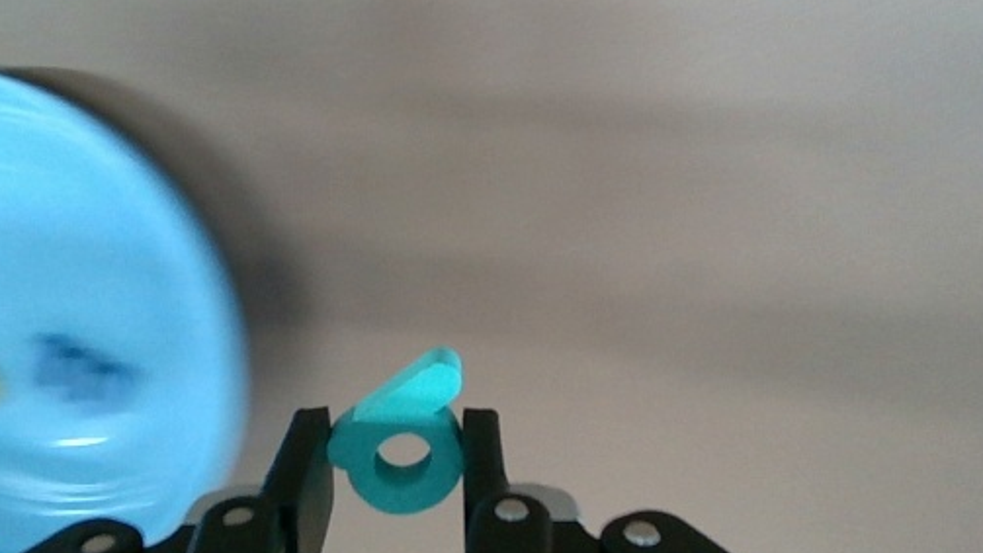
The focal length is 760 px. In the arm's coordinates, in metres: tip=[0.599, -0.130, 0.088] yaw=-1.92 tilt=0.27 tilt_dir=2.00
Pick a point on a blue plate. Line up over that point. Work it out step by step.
Blue plate: at (32, 342)
Where the gripper would land: (396, 451)
Error right in the picture ≈ -0.168 m
Error up in the picture ≈ -0.038 m (measured parallel to the ground, though from here the point appears above the landing spot)
Picture right, in the arm's axes = (cos(yaw), sin(yaw)) = (cos(-1.92), sin(-1.92)) = (-0.342, -0.940)
Picture up, in the arm's axes = (-sin(yaw), cos(yaw)) = (0.940, -0.342)
Move = error right · picture right + error up · picture up = -0.168 · (-0.342, -0.940) + (-0.038) · (0.940, -0.342) = (0.022, 0.171) m
New position = tip + move = (0.599, -0.130) + (0.022, 0.171) = (0.621, 0.041) m
Distance to move = √(0.022² + 0.171²) = 0.172 m
Lined up before moving (within 0.02 m)? 0.172 ≥ 0.02, so no
